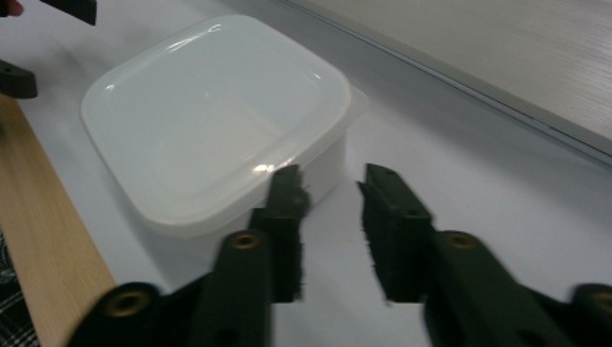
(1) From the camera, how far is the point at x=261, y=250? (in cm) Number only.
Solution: 6.9
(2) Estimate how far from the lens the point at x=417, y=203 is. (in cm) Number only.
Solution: 7.9
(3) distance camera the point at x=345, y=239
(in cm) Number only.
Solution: 17.7
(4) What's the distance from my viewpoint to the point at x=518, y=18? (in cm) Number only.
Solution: 24.1
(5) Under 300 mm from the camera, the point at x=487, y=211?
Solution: yes
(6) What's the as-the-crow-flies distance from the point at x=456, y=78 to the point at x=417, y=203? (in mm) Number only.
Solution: 178
